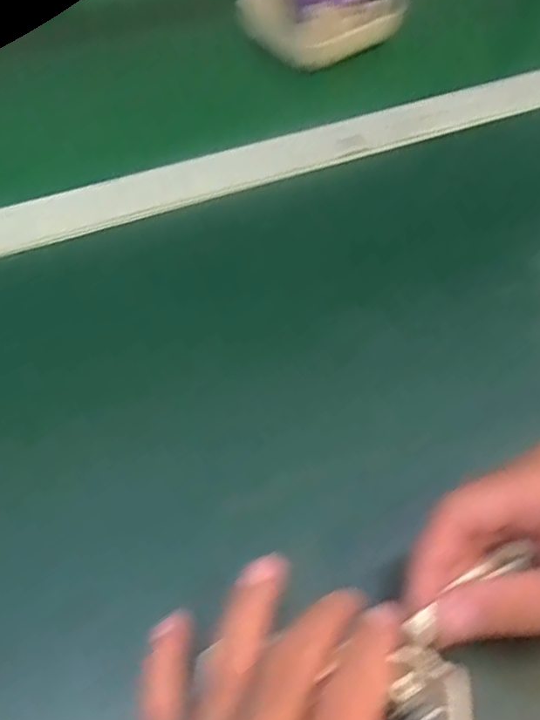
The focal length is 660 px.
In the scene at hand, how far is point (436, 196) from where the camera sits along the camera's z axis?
46.6 centimetres

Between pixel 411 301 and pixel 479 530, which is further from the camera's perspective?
pixel 411 301

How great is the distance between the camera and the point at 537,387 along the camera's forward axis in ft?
1.50

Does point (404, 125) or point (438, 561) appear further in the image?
point (404, 125)

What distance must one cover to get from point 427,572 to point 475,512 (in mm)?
29

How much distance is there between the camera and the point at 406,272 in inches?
18.47

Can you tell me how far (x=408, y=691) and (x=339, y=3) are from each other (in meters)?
0.47

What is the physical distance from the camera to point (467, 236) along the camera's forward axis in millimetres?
470

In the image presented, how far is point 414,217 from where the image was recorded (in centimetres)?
46.6

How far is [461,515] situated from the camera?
0.25 m

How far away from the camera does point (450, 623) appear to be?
0.25 m

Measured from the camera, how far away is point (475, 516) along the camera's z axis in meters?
0.25

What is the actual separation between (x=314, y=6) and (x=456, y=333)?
0.896 ft

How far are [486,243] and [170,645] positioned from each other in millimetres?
344

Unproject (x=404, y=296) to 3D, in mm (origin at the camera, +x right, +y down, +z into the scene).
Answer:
(97, -46, 471)

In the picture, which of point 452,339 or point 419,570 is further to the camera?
point 452,339

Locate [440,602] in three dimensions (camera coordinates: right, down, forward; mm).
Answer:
(66, 93, 254)

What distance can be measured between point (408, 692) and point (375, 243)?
0.30 meters

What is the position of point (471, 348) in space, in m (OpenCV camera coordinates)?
(0.143, -0.009, 0.464)

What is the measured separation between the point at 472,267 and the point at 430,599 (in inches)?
10.92

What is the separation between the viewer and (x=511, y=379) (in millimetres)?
463
